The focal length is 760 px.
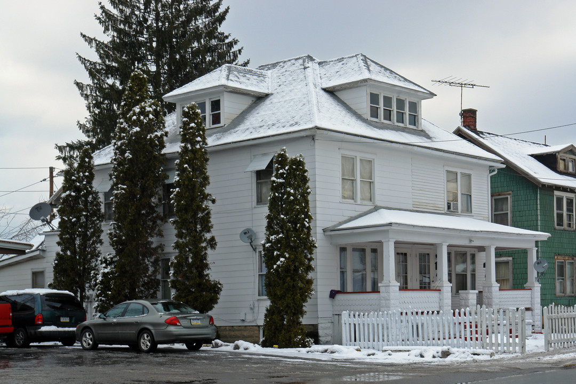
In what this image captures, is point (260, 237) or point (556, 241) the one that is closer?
point (260, 237)

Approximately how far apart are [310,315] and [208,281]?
326 centimetres

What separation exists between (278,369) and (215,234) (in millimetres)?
10372

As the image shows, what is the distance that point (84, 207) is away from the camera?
89.4 feet

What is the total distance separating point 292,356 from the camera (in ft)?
60.4

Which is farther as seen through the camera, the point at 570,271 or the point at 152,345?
the point at 570,271

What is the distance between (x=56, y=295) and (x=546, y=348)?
45.3 ft

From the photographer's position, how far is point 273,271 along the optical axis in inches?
827

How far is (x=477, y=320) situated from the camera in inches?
725

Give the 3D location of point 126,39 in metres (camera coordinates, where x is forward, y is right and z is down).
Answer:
(41.69, -8.83, -8.30)

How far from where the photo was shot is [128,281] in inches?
982

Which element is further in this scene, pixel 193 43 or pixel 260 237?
pixel 193 43

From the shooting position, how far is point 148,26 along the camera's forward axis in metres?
41.8

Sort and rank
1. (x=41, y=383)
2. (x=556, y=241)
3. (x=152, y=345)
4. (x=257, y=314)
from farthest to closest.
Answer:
(x=556, y=241)
(x=257, y=314)
(x=152, y=345)
(x=41, y=383)

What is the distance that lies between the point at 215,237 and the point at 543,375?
1353 centimetres

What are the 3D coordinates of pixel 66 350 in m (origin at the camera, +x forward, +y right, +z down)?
(20.81, -6.02, 4.31)

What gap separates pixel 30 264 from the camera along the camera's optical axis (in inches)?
1277

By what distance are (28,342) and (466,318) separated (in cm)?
1235

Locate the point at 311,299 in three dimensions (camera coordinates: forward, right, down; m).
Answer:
(22.66, 0.70, 3.19)

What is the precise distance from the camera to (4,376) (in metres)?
13.7

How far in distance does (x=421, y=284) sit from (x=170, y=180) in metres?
9.41

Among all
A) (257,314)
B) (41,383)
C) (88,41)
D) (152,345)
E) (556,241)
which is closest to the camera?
(41,383)

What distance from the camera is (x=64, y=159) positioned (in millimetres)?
43719
